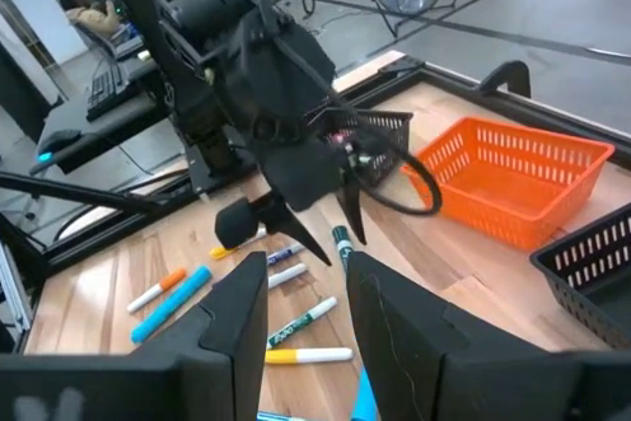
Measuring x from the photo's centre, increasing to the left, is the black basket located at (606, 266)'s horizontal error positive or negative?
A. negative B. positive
A
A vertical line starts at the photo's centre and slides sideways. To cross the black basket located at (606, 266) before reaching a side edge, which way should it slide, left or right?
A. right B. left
A
